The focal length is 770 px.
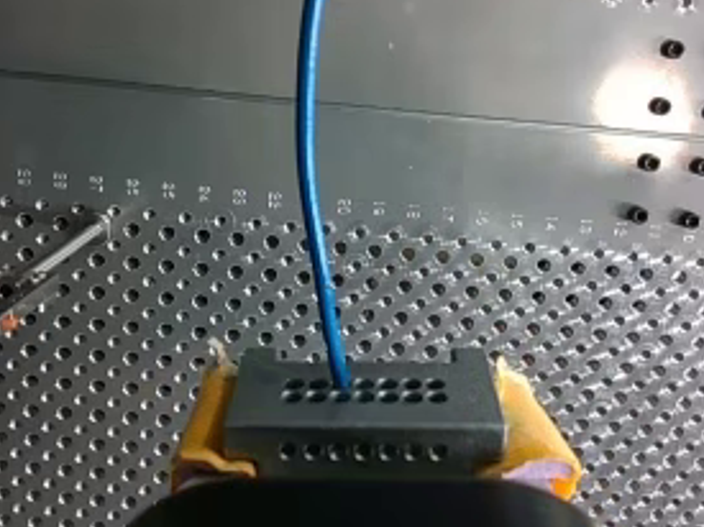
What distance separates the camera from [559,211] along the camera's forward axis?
1.450 ft

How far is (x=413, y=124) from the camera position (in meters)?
0.428

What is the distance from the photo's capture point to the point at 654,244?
44.8cm

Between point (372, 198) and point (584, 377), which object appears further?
point (584, 377)

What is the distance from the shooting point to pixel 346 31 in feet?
1.359

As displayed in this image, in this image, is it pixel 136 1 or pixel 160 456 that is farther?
pixel 160 456

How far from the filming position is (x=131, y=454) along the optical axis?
48.3cm

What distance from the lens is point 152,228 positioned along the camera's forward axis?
443 mm

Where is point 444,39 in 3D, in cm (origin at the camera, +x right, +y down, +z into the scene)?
(4.9, -11.9, 41.6)

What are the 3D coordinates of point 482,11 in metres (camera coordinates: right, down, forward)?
(0.069, -0.133, 0.412)

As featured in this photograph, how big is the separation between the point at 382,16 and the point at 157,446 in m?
0.291

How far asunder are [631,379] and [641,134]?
149mm

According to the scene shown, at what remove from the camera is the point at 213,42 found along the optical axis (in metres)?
0.415

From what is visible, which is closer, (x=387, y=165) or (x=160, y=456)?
(x=387, y=165)

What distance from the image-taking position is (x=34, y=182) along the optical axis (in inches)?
17.15

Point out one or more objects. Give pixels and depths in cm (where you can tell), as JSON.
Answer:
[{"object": "thin post", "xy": [72, 244], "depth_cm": 39.7}, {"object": "blue cable", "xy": [308, 149]}, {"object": "grey connector", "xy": [367, 428]}]

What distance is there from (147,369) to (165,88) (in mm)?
168

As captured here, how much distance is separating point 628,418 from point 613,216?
0.430 ft
